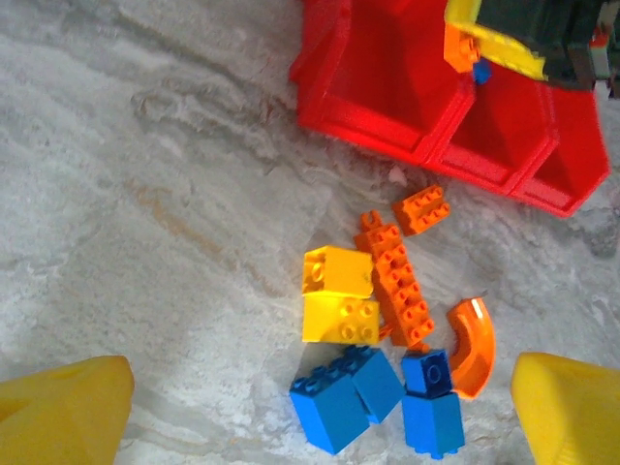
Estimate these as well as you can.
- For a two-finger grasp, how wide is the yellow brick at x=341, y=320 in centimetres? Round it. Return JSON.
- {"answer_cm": 3}
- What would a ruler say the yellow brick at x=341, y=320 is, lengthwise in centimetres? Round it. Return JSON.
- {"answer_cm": 6}
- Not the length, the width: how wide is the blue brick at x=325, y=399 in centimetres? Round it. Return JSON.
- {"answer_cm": 4}
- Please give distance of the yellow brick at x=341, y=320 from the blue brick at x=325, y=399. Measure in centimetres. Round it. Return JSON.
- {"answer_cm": 5}
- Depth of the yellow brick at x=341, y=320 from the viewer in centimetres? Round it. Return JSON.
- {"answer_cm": 27}
